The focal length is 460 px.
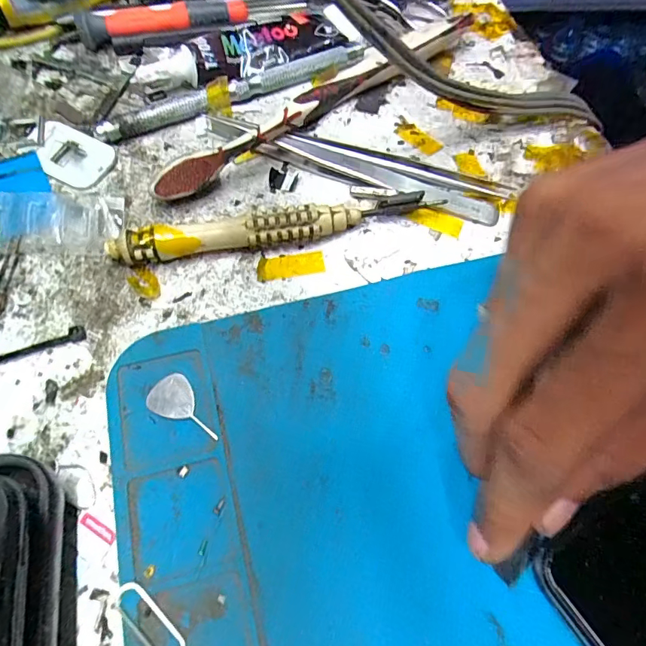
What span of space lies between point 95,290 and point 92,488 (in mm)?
70

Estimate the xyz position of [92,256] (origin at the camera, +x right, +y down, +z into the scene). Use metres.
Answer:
(-0.087, -0.025, 0.174)

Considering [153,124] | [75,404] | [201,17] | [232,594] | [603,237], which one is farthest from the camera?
[201,17]

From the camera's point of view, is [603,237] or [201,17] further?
[201,17]

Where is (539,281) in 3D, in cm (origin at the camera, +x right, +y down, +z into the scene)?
(4.8, -0.9, 10.1)

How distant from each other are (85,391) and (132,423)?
0.070 feet

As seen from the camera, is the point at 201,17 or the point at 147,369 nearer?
the point at 147,369

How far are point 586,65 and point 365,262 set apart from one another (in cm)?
157.7

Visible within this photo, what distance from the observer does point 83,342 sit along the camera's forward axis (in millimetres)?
159

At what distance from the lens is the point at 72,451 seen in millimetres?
142

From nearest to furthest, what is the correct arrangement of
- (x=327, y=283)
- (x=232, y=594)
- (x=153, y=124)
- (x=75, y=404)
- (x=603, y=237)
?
(x=603, y=237), (x=232, y=594), (x=75, y=404), (x=327, y=283), (x=153, y=124)

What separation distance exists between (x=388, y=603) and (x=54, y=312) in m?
0.145

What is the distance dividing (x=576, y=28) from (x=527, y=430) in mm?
1472

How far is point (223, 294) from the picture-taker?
17.0cm

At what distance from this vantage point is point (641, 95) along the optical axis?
1433 millimetres

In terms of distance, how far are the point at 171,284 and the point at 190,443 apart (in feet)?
0.198

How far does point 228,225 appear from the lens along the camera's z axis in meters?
0.168

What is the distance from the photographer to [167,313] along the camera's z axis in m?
0.165

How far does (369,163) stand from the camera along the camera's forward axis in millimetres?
193

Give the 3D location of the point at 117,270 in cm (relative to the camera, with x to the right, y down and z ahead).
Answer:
(-7.7, -2.0, 17.1)

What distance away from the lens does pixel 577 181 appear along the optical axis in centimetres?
11.0

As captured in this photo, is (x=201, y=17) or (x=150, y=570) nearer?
(x=150, y=570)

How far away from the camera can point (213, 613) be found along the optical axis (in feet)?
0.407
